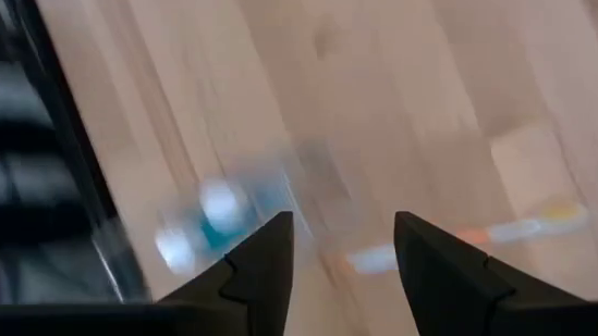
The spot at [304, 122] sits twelve inches from the camera.
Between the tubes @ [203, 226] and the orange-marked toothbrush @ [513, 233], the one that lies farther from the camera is the tubes.
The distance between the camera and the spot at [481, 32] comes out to ten inches.
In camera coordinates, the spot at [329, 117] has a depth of eleven inches.
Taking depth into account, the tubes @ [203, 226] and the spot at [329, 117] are six inches apart.
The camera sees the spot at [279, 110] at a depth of twelve inches.
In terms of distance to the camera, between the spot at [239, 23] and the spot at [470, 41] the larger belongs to the spot at [239, 23].
